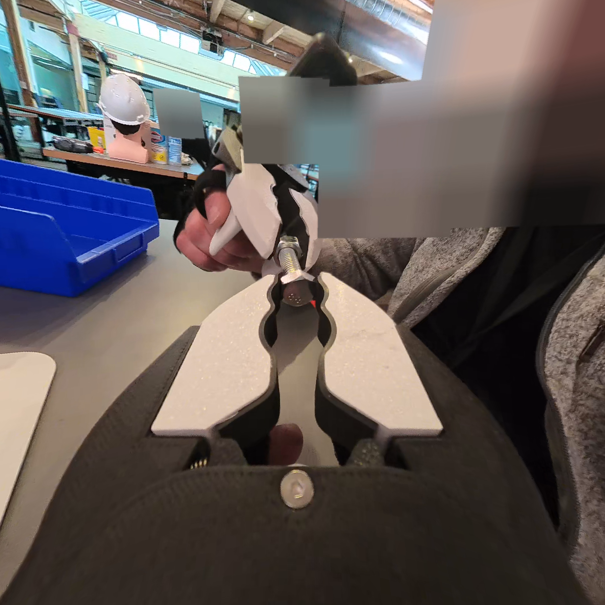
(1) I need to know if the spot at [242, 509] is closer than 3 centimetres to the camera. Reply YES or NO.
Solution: NO
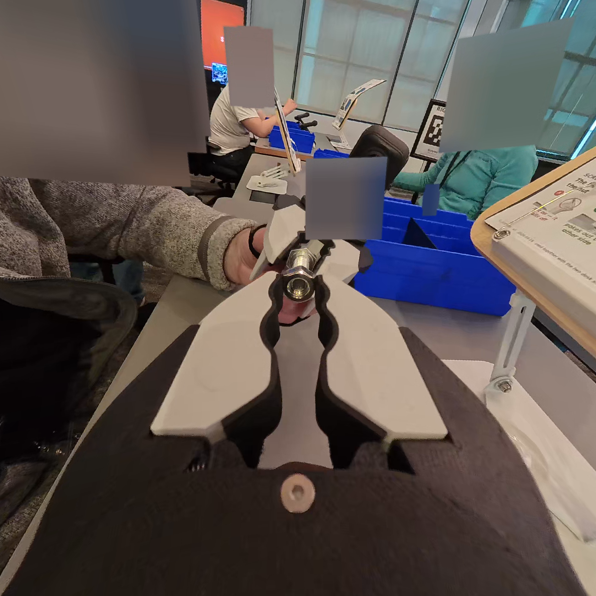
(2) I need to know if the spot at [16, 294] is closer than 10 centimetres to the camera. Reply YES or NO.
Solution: NO
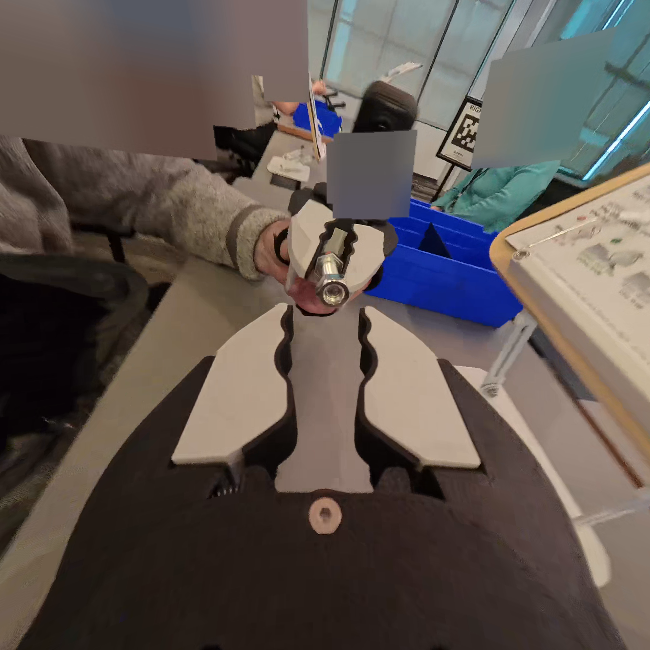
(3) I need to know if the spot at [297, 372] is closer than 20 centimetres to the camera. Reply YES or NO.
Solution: NO
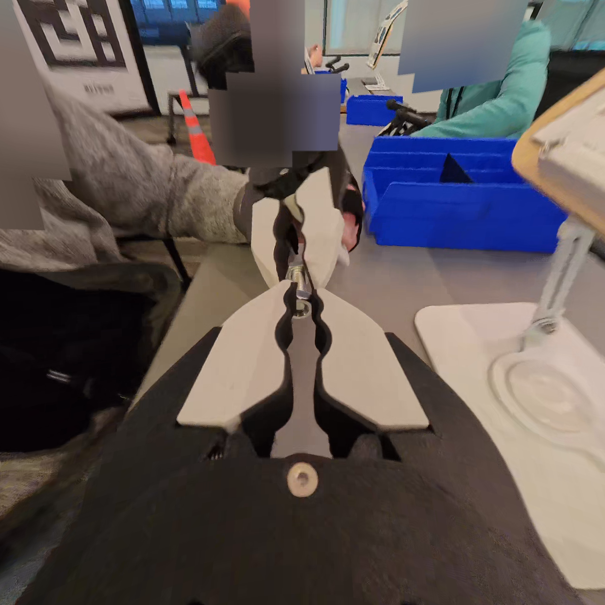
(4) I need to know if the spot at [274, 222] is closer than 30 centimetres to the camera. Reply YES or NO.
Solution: YES
